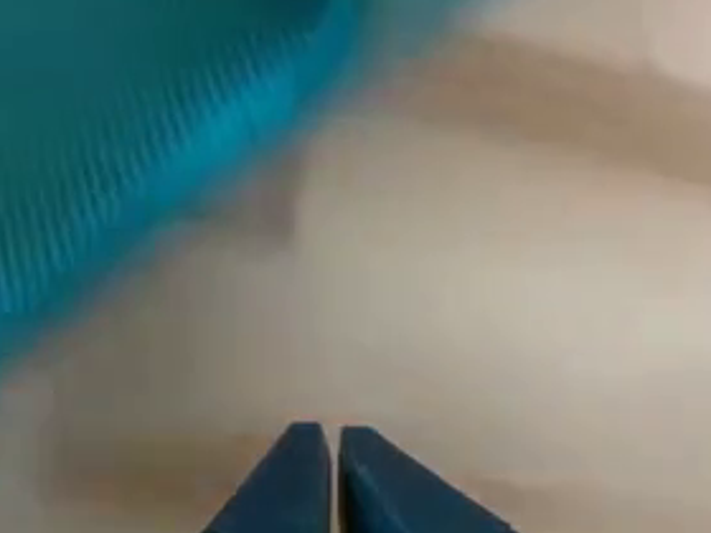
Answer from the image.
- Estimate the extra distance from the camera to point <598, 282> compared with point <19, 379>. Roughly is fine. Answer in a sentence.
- Point <598, 282> sits deeper in the scene than point <19, 379>, by 3 cm.
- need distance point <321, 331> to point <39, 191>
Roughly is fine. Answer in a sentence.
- In the real scene, point <321, 331> and point <39, 191> are separated by 5 cm, point to point.
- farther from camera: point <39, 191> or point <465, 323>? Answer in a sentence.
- Comparing point <465, 323> and point <39, 191>, the more distant object is point <465, 323>.
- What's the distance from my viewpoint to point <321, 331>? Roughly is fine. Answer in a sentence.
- From the viewpoint of this photo, point <321, 331> is 13 cm away.
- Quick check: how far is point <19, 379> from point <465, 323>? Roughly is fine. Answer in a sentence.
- The straight-line distance between point <19, 379> and point <465, 323> is 7 cm.
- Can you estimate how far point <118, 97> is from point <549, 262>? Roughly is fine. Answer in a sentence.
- Point <549, 262> and point <118, 97> sit about 7 cm from each other.
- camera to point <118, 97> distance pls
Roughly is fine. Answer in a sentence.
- The estimated depth of point <118, 97> from the camera is 11 cm.
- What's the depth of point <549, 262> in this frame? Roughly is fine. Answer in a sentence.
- Point <549, 262> lies at roughly 14 cm from the camera.
